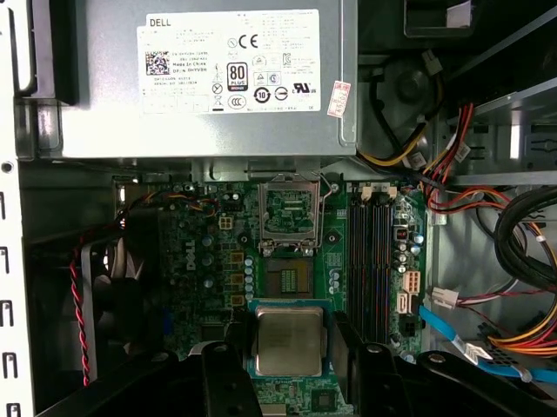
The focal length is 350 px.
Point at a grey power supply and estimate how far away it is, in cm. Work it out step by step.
Location: (201, 78)
Endpoints: (79, 79), (356, 79)
Apparent size = 356 - 79 = 277 px
Actual size ≈ 11.9 cm
Distance from the camera = focal length * actual size / apparent size = 350 * 11.9 / 277 = 15.0 cm
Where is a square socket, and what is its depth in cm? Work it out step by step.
Location: (291, 278)
Endpoints: (265, 278), (313, 278)
Apparent size = 313 - 265 = 48 px
Actual size ≈ 4.1 cm
Distance from the camera = focal length * actual size / apparent size = 350 * 4.1 / 48 = 29.9 cm
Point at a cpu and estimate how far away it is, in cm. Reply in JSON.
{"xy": [287, 341], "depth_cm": 15.6}
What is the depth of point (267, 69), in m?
0.147
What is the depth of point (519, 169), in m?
0.297
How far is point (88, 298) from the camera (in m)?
0.153
